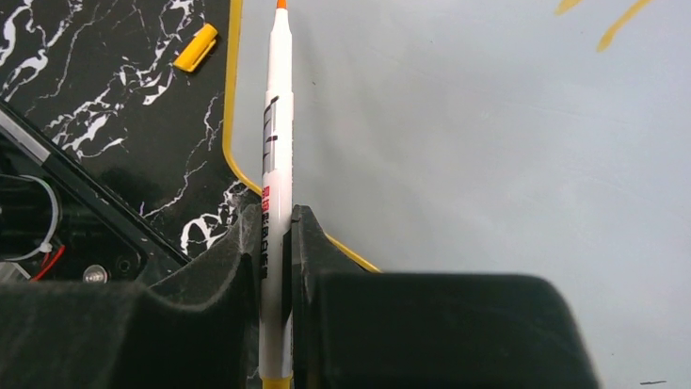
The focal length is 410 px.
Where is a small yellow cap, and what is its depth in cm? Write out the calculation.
Location: (203, 40)
Edges: (181, 68), (214, 28)
Apparent span = √((214 - 181)² + (68 - 28)²) = 52 px
True span ≈ 4.0 cm
Distance = focal length × true span / apparent span = 410 × 4.0 / 52 = 31.5 cm
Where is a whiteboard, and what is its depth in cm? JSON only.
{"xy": [497, 94], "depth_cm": 14.5}
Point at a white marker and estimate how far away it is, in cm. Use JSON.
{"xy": [278, 113], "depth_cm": 13.2}
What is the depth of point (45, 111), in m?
0.344
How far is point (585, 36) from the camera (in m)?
0.121
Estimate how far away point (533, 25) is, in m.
0.126
